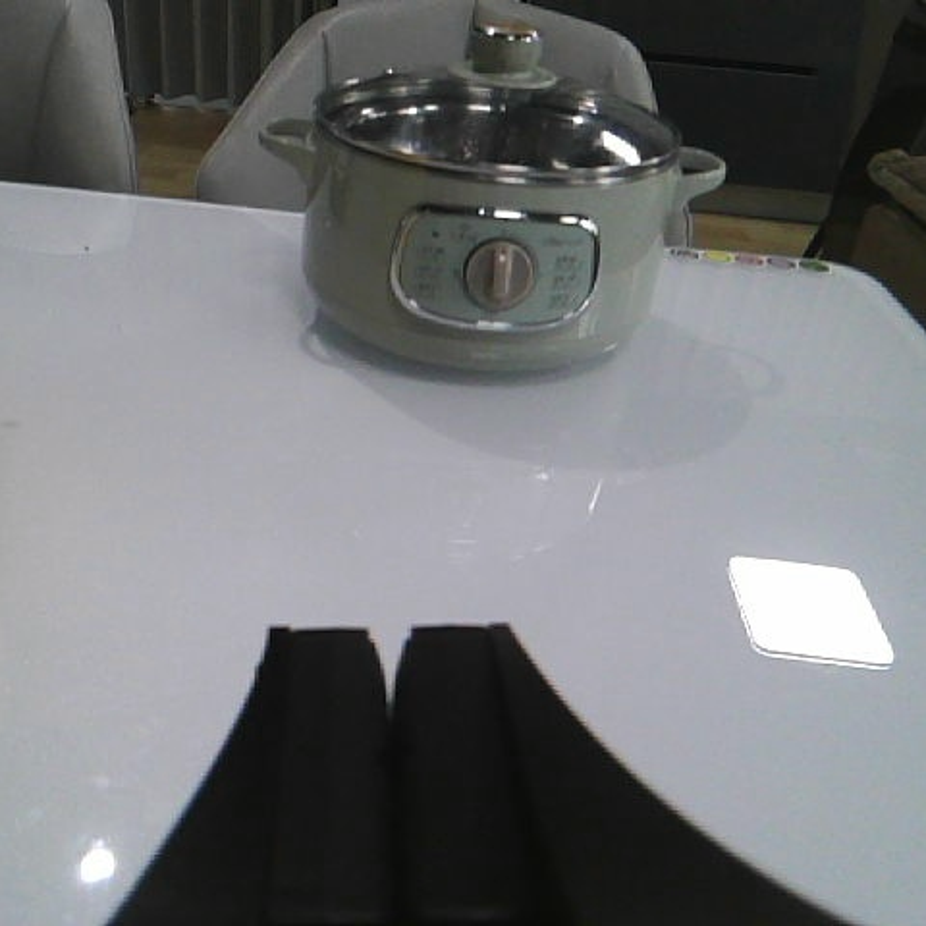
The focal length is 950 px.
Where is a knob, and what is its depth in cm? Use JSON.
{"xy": [498, 271], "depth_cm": 54.5}
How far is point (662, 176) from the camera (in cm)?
57.6
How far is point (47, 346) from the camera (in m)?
0.620
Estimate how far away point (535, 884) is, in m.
0.077
